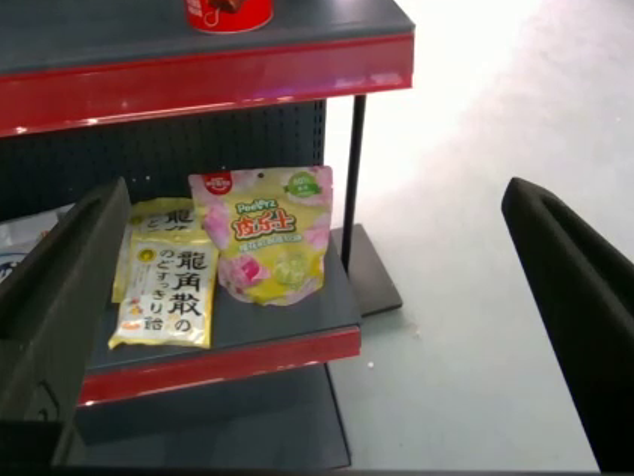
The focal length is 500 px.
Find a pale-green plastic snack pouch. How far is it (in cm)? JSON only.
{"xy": [265, 235], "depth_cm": 64.3}
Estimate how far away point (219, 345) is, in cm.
66.2
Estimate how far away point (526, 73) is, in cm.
222.3
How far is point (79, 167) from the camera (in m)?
0.767
